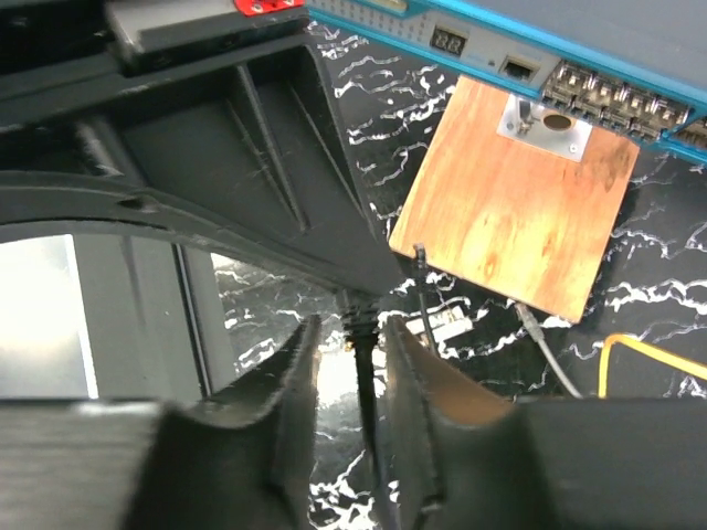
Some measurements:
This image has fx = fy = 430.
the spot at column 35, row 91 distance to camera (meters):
0.087
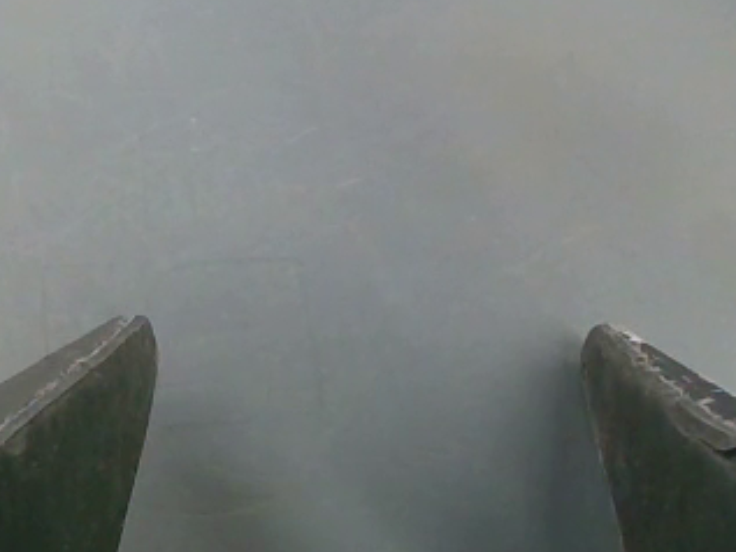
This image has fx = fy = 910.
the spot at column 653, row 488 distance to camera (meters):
0.117
